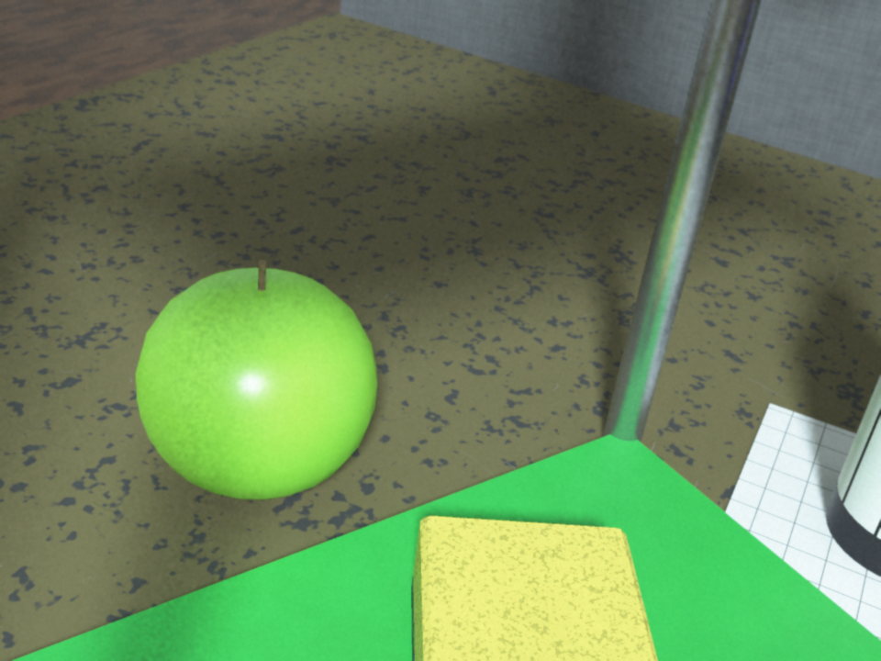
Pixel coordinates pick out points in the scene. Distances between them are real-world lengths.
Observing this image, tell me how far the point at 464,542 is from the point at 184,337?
0.362 ft

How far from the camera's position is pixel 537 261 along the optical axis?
0.56 meters

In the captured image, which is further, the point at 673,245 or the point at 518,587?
the point at 673,245

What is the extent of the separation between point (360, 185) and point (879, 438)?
1.082 feet

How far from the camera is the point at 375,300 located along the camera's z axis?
1.664 feet

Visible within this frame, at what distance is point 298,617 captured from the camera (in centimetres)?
33.1

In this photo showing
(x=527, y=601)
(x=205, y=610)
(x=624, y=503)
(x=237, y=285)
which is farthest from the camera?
(x=624, y=503)

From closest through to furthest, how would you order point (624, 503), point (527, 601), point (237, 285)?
1. point (527, 601)
2. point (237, 285)
3. point (624, 503)

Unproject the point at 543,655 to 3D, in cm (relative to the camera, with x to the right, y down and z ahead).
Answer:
(2.8, 8.7, 29.0)

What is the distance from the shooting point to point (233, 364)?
0.34 m

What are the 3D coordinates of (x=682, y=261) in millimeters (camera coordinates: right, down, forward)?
(85, -24, 382)

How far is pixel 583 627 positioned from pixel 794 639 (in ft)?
0.29

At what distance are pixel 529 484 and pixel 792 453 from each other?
12.0 centimetres

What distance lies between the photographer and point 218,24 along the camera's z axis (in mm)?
3001

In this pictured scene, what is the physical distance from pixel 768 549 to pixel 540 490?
0.08 m

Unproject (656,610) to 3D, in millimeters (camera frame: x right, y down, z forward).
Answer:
(70, 91, 350)

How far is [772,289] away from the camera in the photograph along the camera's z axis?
22.13 inches

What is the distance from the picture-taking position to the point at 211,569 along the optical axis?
1.159 ft

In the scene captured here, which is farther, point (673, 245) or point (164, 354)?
point (673, 245)

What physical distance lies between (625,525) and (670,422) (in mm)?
81

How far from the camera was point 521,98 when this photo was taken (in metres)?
0.76

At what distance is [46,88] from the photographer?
247.6 cm
